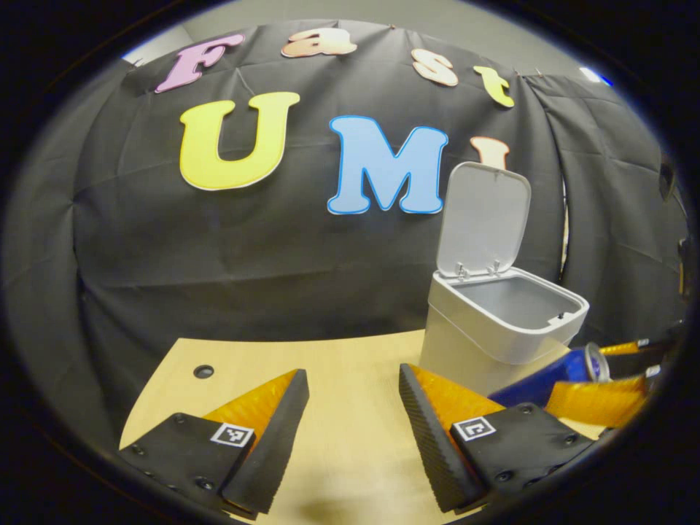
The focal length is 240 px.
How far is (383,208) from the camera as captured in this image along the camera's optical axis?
0.559 meters

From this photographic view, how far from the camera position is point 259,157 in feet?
1.521

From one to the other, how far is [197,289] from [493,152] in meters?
0.965

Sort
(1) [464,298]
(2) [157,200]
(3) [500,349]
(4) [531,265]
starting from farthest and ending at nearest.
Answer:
1. (4) [531,265]
2. (2) [157,200]
3. (1) [464,298]
4. (3) [500,349]

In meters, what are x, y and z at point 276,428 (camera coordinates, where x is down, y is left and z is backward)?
(0.076, 0.029, -0.068)

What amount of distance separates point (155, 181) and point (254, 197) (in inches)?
11.19

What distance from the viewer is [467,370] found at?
25.0 centimetres

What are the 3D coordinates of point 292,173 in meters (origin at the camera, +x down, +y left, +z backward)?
(-0.237, 0.132, -0.499)

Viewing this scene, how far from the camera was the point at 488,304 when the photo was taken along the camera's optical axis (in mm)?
380

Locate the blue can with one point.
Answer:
(547,383)

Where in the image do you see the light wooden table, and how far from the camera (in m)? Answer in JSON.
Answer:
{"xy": [347, 351], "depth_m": 0.499}

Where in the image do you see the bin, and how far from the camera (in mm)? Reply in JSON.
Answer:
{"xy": [485, 343], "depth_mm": 216}

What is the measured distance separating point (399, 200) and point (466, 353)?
0.433m

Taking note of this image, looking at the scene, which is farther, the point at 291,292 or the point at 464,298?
the point at 291,292

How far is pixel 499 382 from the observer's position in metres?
0.198

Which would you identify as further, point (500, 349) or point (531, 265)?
point (531, 265)

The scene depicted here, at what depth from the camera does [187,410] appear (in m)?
0.260

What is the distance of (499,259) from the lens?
1.230ft

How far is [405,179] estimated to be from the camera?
54.1 cm

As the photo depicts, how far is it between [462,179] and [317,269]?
0.411 meters
